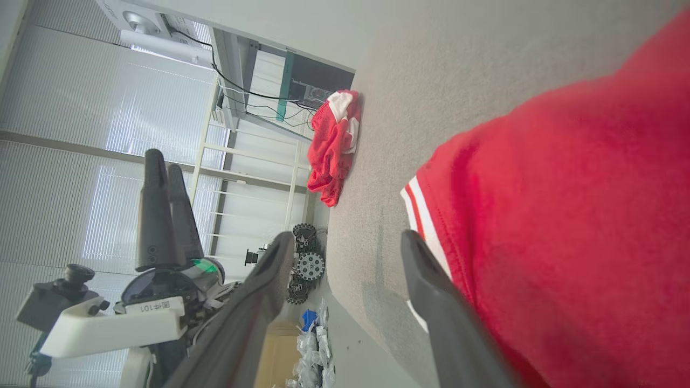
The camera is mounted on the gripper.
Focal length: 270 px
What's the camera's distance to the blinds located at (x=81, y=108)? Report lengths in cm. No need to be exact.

185 cm

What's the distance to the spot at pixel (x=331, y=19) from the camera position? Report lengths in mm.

733 mm

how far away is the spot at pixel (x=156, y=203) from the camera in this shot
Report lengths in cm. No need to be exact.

20 cm

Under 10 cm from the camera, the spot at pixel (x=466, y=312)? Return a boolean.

true

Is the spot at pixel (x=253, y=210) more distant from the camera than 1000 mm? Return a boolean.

true

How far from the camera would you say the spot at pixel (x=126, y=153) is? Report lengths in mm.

2020 mm

